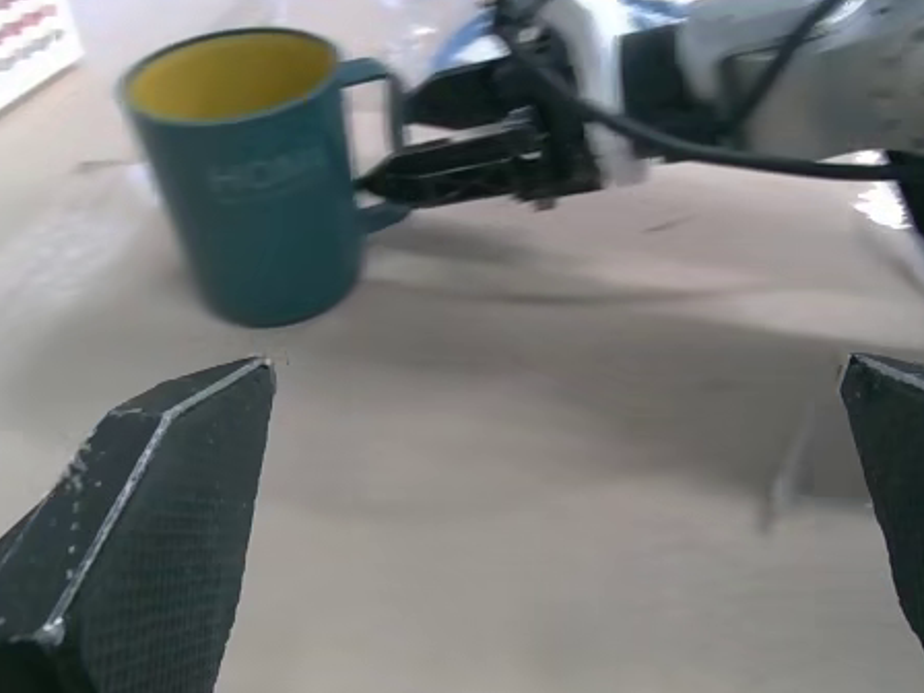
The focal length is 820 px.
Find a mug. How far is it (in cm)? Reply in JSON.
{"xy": [248, 168], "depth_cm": 28.3}
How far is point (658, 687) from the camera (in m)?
0.209
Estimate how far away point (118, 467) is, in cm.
6.8
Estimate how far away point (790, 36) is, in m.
0.251
